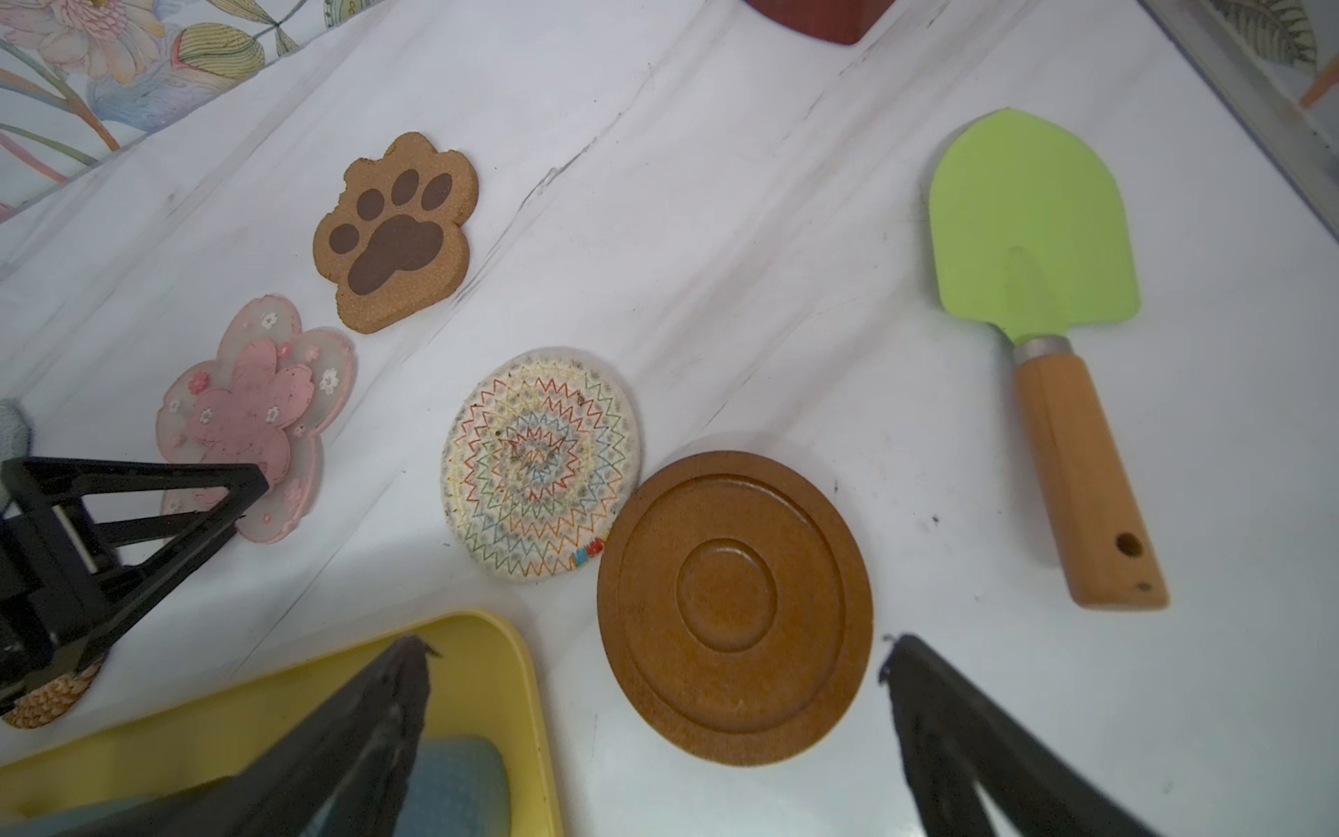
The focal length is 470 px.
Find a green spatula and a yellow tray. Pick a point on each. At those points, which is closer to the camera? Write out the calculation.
Green spatula: pixel (1034, 266), depth ≈ 19.3 cm
Yellow tray: pixel (197, 742), depth ≈ 24.1 cm
Comparison: 19.3 < 24.1
Closer: green spatula
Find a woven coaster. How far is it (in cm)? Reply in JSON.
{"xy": [541, 457], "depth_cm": 22.8}
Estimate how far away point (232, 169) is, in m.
0.360
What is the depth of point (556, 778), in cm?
19.9
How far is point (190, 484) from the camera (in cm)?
21.4
